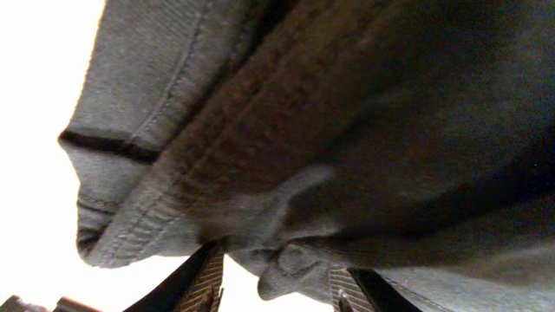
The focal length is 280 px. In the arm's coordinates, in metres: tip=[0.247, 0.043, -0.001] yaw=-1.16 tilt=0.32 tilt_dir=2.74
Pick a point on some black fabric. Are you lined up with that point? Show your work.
Black fabric: at (355, 155)
Where the gripper would land: (281, 235)
Offset right in the picture ≈ 0.020 m
Offset up in the picture ≈ 0.037 m
Picture right, in the arm's axes = (cos(yaw), sin(yaw)) = (cos(-1.16), sin(-1.16)) = (0.399, -0.917)
Picture up, in the arm's axes = (-sin(yaw), cos(yaw)) = (0.917, 0.399)
Move = offset right · picture right + offset up · picture up = 0.020 · (0.399, -0.917) + 0.037 · (0.917, 0.399) = (0.042, -0.004) m
Goal = tip + move = (0.247, 0.043) + (0.042, -0.004) = (0.289, 0.039) m
Length of the move = √(0.042² + (-0.004)²) = 0.042 m
Lined up (within 0.02 m)? 0.042 ≥ 0.02, so no
